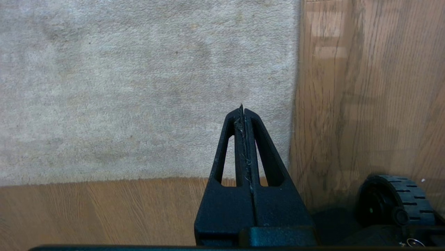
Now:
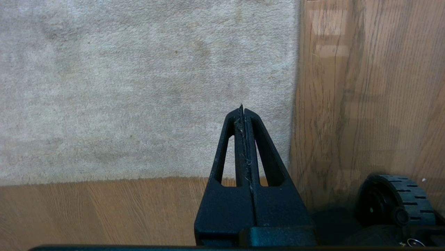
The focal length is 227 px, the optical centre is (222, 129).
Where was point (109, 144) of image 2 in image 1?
[109, 144]
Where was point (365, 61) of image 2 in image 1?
[364, 62]
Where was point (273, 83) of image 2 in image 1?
[273, 84]
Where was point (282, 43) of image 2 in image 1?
[281, 44]
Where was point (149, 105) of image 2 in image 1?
[149, 105]
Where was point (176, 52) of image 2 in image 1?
[177, 53]
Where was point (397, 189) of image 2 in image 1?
[396, 190]
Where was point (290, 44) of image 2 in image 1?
[289, 45]
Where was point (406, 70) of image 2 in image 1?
[405, 71]
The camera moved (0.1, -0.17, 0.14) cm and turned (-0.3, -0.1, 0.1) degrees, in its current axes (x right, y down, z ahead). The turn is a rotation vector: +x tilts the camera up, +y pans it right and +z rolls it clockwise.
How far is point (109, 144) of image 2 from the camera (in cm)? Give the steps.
In image 1: (109, 144)
Lens distortion: small
With the camera's turn undone = (109, 144) rotated by (0.3, 0.1, -0.1) degrees = (110, 143)
Parallax in x = 110 - 109 = 1 px, too small to triangulate
Estimated depth ≈ 50.2 cm
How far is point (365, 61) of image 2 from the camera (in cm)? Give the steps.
In image 1: (364, 62)
Lens distortion: small
With the camera's turn undone = (364, 62) rotated by (0.3, 0.1, -0.1) degrees = (365, 60)
Parallax in y = 60 - 61 = -1 px, too small to triangulate
Estimated depth ≈ 42.1 cm
